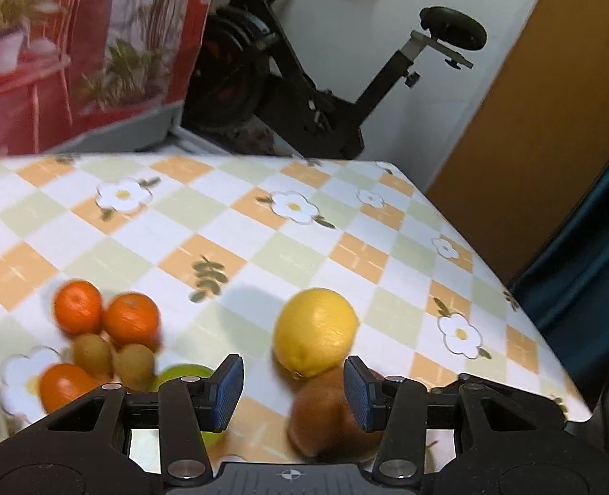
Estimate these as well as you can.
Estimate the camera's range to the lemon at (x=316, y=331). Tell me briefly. About 21.9 centimeters from the camera.
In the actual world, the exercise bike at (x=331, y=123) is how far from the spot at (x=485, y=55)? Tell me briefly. Around 64.5 centimeters.
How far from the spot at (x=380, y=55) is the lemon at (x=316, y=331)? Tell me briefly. Around 128.1 centimeters, point to point.
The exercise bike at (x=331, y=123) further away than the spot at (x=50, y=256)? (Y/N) Y
